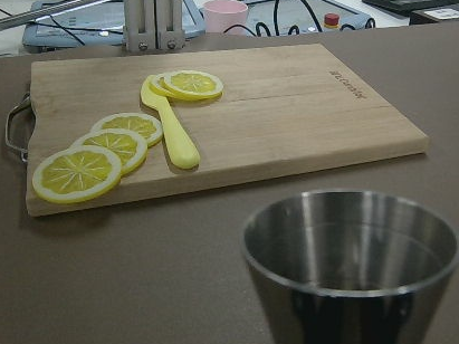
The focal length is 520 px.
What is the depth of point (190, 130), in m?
0.444
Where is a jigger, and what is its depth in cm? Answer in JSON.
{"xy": [350, 267], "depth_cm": 13.4}
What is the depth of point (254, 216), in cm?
12.2
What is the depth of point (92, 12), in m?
0.939
